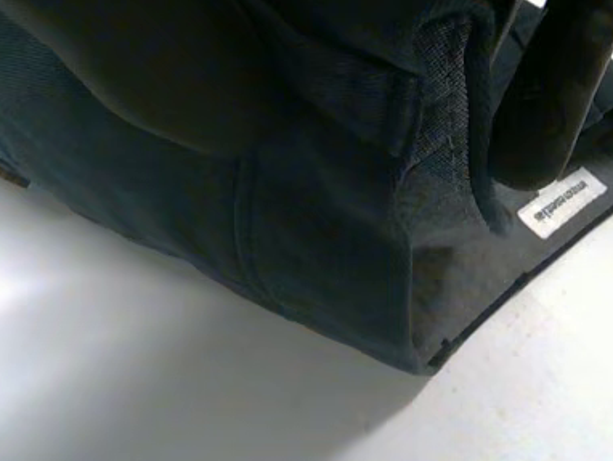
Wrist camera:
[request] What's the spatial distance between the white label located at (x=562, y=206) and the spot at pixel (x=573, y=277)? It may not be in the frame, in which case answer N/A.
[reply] approx. 5 centimetres
